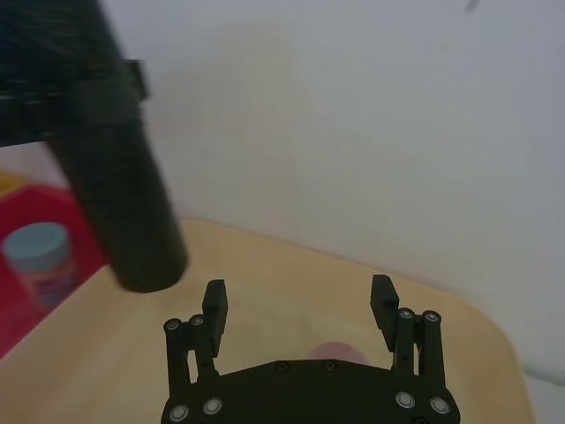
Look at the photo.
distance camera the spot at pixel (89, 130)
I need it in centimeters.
14.7 centimeters
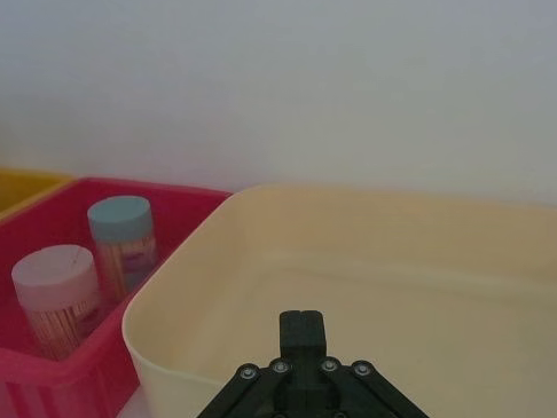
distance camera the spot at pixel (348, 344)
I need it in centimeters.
34.3 centimeters
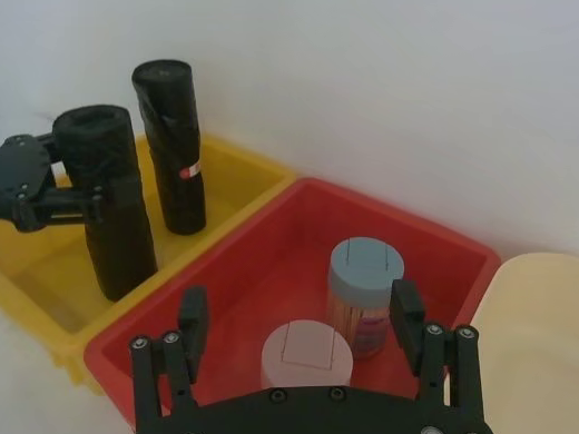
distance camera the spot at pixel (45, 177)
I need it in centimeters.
25.9 centimeters
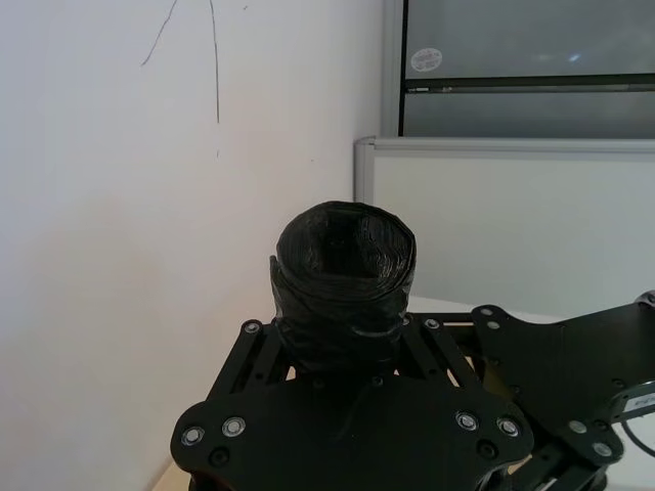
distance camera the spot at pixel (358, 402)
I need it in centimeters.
11.7 centimeters
